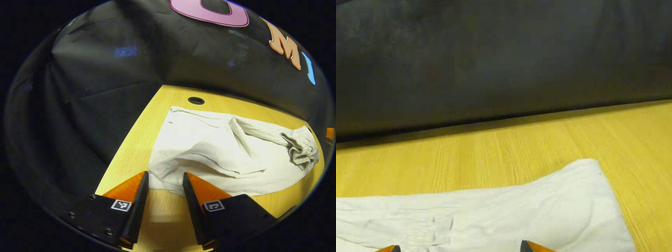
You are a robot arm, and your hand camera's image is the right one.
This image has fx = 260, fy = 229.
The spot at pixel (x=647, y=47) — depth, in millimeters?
~452 millimeters
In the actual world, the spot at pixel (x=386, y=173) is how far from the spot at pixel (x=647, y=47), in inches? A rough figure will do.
~23 inches
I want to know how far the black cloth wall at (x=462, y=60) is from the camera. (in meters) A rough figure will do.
~0.43 meters
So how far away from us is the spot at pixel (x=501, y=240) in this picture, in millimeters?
~238 millimeters
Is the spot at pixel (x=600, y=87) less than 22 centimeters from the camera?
No
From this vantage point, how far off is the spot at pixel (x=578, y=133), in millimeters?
~486 millimeters
